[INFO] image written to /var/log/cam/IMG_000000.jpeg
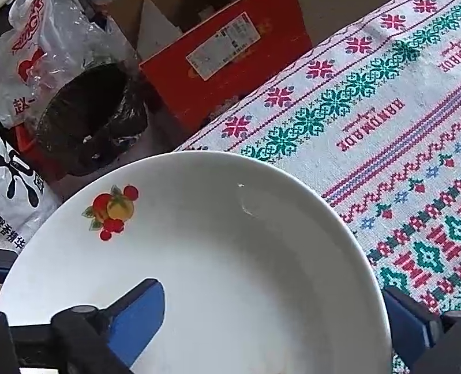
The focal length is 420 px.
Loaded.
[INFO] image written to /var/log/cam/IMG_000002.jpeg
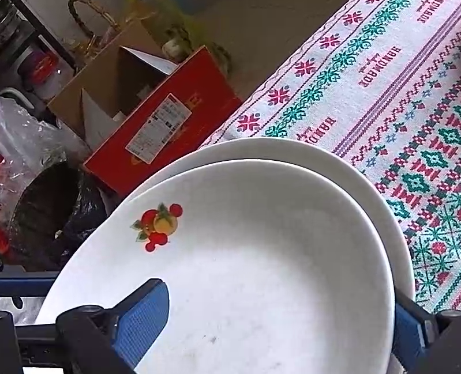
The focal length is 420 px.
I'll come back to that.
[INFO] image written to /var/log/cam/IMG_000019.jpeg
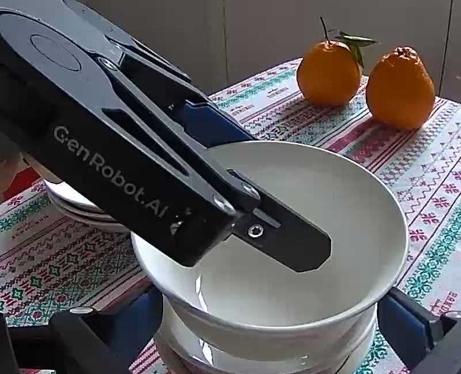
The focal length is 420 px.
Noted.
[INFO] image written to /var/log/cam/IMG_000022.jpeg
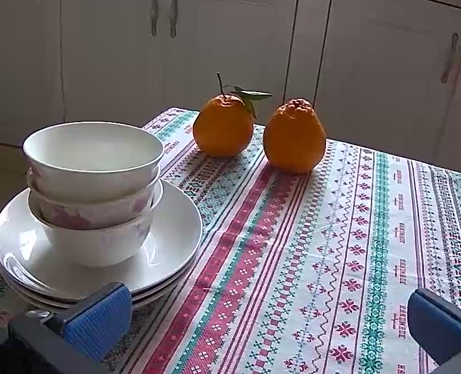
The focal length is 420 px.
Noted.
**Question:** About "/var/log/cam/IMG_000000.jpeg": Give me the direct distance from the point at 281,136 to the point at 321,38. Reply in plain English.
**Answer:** Around 96.2cm, point to point.

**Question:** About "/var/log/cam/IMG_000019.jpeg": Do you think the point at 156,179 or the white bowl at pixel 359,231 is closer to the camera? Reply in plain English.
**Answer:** The point at 156,179.

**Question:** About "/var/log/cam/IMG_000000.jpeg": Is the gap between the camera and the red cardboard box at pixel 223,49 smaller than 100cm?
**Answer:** yes

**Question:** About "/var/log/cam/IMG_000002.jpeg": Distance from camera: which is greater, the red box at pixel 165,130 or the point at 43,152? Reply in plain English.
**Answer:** The point at 43,152, I'd say.

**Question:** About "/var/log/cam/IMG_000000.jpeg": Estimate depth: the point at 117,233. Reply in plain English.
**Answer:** Estimated at 18.8cm.

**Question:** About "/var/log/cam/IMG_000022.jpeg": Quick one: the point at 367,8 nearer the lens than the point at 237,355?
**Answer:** no

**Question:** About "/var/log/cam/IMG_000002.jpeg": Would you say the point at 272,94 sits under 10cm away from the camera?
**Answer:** no

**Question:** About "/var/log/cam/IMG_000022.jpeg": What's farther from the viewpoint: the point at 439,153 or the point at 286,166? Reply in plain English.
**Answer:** The point at 439,153 is the more distant one.

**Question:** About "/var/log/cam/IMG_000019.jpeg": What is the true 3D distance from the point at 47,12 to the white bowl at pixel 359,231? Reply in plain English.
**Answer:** The distance is about 14.5cm.

